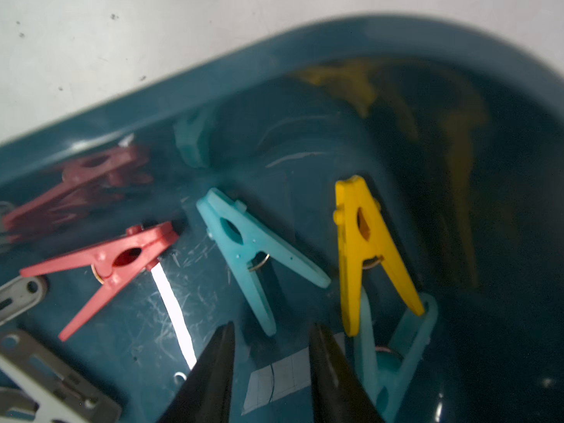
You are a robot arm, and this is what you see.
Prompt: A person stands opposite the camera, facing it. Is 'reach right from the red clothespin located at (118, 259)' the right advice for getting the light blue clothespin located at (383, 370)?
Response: no

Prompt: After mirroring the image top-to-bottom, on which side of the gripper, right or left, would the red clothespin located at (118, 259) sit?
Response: left

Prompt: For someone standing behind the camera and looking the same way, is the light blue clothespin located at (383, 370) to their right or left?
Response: right

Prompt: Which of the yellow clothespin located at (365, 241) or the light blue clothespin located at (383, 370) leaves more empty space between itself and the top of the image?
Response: the light blue clothespin

